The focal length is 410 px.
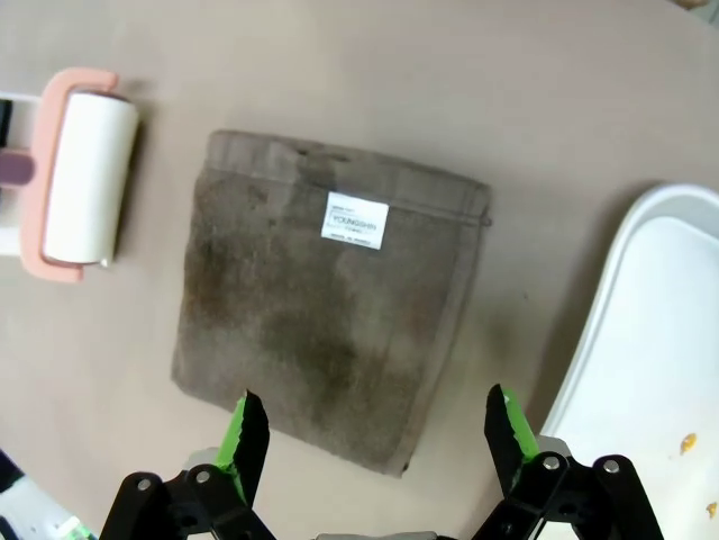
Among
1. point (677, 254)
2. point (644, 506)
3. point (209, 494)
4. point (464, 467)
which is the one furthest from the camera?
point (464, 467)

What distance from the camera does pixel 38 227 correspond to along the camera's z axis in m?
0.21

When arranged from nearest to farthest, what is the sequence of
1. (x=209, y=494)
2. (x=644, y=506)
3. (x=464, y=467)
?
(x=644, y=506)
(x=209, y=494)
(x=464, y=467)

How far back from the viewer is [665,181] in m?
0.15

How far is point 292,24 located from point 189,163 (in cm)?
11.3

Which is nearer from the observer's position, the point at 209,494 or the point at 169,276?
the point at 209,494

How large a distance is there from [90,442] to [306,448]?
0.29 m

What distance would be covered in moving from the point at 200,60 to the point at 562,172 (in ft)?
0.78

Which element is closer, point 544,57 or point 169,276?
point 544,57

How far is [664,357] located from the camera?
164 millimetres

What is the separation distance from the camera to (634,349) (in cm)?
17.0

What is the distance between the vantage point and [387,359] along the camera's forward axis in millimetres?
211

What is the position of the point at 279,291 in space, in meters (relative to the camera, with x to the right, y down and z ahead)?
(-0.042, 0.005, 0.235)

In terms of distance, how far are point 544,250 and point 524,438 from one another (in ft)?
0.36

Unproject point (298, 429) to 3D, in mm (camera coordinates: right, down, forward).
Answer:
(-33, 90, 241)

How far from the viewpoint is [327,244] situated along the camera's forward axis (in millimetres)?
217

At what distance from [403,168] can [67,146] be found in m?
0.21

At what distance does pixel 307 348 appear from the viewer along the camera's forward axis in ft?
0.76

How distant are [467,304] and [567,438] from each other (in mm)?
94

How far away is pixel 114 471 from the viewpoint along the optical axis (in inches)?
13.94

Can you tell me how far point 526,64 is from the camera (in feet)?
0.56

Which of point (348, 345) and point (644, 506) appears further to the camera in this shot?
point (348, 345)

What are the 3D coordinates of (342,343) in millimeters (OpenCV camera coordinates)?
(-5, 33, 222)
